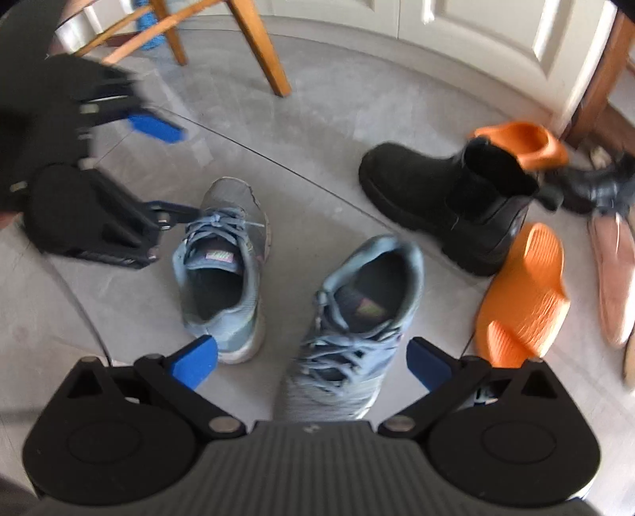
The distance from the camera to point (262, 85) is 0.555 metres.
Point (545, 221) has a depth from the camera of 0.372 metres.
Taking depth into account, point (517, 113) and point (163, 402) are 0.710 metres apart.
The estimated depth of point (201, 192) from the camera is 0.438 metres.
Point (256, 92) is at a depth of 0.544 metres.
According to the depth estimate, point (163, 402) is 0.061 metres from the camera.
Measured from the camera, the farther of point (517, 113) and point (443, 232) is point (517, 113).
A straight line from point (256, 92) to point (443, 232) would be 0.481 metres long.
